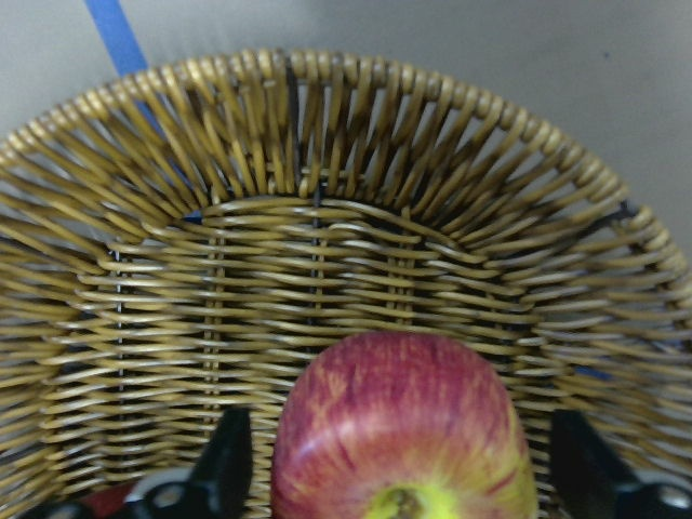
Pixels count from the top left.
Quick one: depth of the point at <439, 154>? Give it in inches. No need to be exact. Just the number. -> 6
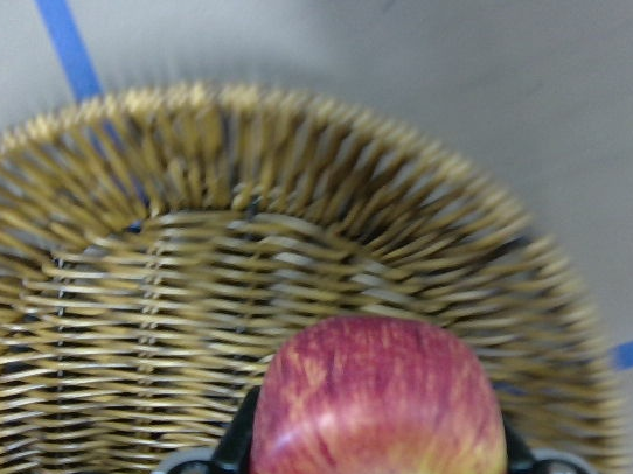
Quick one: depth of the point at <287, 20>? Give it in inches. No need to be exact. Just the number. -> 8
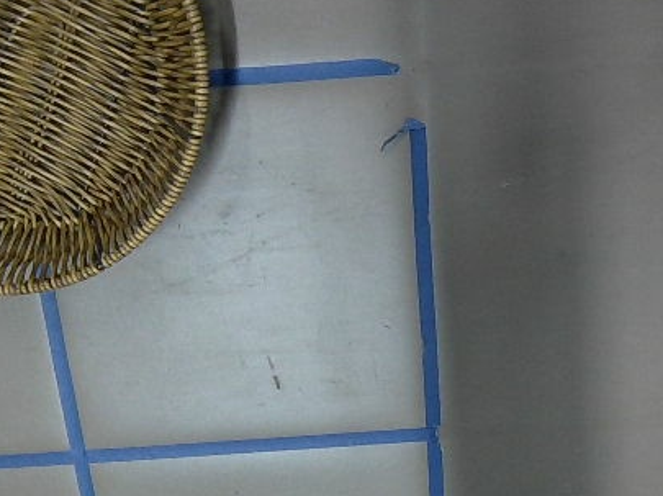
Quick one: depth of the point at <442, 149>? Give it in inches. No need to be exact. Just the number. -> 18
